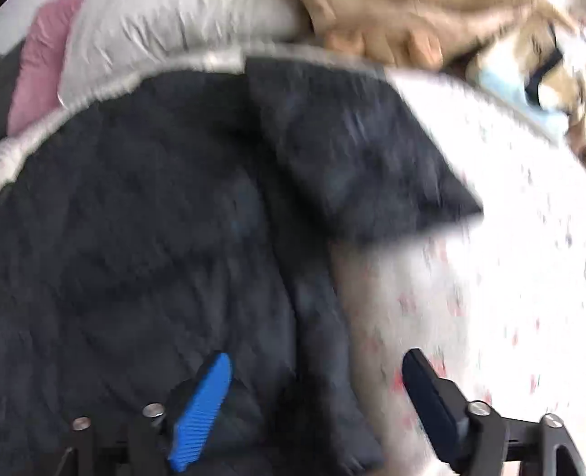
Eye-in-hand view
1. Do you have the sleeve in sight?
yes
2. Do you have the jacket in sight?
yes
